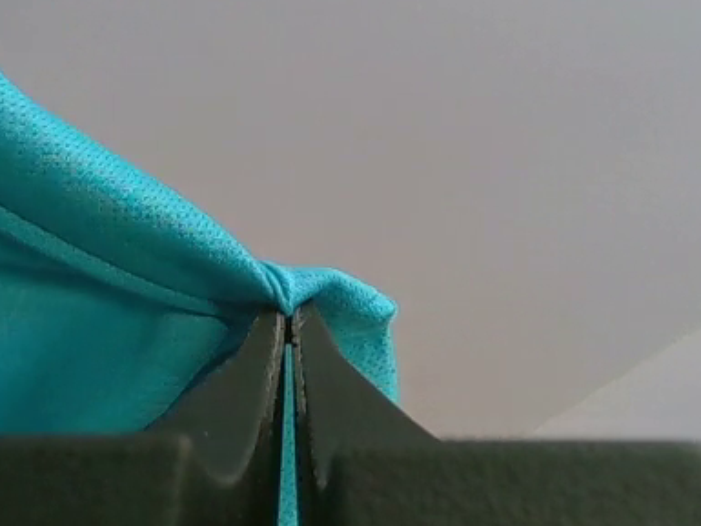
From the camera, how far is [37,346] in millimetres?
146

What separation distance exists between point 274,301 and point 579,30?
0.527 metres

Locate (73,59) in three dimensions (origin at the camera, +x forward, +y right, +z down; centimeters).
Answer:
(61.1, -24.7, -18.2)

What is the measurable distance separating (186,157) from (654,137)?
407 millimetres

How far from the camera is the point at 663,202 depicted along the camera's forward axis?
25.14 inches

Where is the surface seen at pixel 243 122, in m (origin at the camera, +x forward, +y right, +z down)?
(0.626, -0.096, -0.125)

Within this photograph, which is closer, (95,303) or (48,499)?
(48,499)

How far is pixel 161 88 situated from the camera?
61.7cm

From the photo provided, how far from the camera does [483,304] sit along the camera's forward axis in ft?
2.245

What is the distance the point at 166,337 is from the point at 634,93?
554mm

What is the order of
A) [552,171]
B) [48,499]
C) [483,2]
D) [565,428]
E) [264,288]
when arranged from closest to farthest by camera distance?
[48,499], [264,288], [483,2], [552,171], [565,428]

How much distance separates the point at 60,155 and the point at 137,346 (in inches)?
1.74

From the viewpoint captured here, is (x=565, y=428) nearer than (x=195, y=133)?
No

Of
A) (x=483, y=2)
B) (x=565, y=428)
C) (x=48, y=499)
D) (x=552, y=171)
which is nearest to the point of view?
(x=48, y=499)

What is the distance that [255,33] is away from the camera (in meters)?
0.595

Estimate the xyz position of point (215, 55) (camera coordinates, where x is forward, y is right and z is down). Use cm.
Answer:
(60.4, -11.7, -18.0)

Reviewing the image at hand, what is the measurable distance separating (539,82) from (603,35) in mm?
61

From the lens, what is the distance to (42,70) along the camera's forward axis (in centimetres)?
61.7

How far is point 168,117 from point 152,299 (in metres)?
0.517

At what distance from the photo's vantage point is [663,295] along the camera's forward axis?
673 mm

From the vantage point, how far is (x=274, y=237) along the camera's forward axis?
2.194 feet

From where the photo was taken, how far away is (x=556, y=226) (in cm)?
65.1

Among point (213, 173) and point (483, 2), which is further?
point (213, 173)
